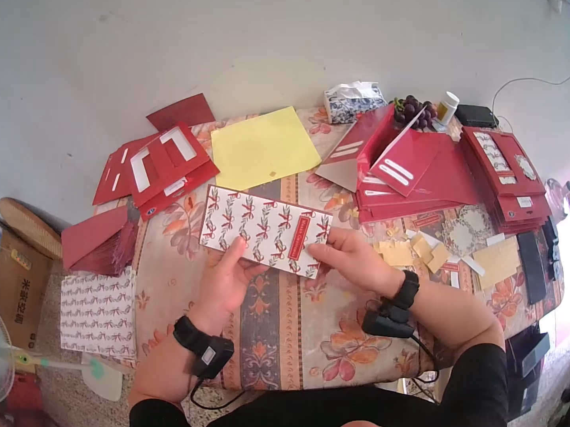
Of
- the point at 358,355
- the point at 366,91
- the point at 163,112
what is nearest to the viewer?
the point at 358,355

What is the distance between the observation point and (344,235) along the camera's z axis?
12.02 inches

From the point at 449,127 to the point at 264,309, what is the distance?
1.964 ft

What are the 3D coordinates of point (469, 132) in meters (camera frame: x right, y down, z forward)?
(0.417, -0.180, 0.406)

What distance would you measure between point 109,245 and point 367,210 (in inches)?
18.11

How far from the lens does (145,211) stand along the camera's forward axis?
0.45 m

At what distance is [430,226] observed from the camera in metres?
0.38

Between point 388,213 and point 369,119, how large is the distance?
0.22 m

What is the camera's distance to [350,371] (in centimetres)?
29.5

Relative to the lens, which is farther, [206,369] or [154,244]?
[154,244]

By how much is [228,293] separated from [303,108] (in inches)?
18.65

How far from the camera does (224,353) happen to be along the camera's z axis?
0.886 feet

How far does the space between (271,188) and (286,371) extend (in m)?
0.32

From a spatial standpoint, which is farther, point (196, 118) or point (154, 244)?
point (196, 118)

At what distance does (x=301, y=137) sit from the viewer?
51.3cm

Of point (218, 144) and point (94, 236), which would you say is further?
point (218, 144)

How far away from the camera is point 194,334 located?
28.3cm

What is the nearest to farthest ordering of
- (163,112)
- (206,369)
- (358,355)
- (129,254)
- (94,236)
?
(206,369), (358,355), (94,236), (129,254), (163,112)

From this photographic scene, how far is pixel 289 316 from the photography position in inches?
13.62

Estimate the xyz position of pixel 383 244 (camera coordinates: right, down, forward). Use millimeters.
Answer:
(157, 50, 365)

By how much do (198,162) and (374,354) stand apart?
1.619 feet

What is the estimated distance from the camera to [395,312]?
0.877 ft

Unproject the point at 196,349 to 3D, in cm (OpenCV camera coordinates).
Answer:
(-11.6, 18.4, 27.6)
